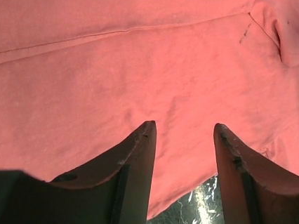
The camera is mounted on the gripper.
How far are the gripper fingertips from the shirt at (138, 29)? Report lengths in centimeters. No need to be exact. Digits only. 17
